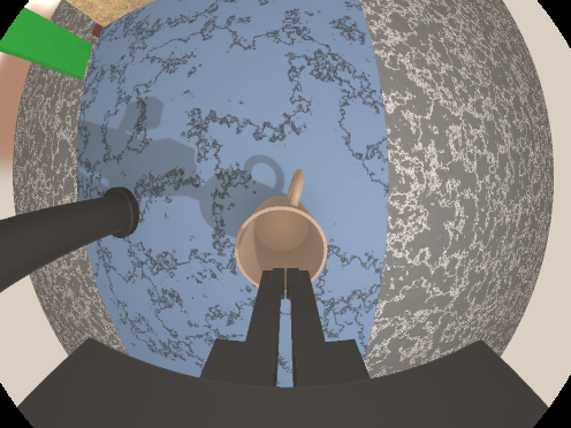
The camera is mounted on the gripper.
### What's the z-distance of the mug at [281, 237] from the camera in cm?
29.3 centimeters

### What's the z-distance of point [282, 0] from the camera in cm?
22.5 centimeters

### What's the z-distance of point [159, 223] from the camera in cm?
29.2 centimeters

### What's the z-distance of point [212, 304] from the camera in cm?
31.7 centimeters

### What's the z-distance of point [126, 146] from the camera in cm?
26.8 centimeters

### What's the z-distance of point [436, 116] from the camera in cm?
111.5 centimeters

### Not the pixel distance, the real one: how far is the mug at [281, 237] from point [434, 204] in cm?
144.2 centimeters

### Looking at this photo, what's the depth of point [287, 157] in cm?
27.7 centimeters

